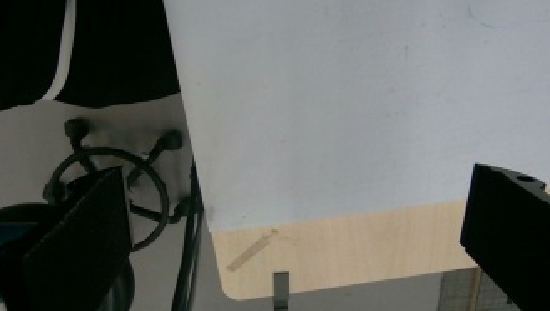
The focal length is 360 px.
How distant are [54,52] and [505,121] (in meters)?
0.530

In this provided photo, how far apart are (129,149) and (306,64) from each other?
2.822 ft

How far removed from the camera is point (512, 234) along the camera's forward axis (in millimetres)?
85

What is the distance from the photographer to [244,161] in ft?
1.345

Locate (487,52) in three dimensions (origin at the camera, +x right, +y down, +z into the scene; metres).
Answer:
(0.224, -0.109, 0.394)

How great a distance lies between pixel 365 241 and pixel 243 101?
0.250 meters

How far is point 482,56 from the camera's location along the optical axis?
0.395m

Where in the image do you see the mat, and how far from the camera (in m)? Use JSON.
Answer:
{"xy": [370, 82], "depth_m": 0.392}

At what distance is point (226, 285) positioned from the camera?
1.608 feet

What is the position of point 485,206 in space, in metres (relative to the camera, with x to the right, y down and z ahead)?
(0.052, 0.013, 0.093)

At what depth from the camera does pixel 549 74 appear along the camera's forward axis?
1.338 feet

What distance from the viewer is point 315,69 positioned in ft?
1.255

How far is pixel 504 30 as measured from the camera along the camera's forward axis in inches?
15.28

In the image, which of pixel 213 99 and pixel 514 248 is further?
pixel 213 99

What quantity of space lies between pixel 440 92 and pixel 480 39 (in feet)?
0.214

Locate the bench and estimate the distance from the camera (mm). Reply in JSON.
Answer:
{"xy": [338, 249], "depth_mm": 486}

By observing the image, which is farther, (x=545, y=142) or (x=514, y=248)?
(x=545, y=142)

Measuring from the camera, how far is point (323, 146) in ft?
1.351

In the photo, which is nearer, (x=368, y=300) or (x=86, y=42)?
(x=86, y=42)
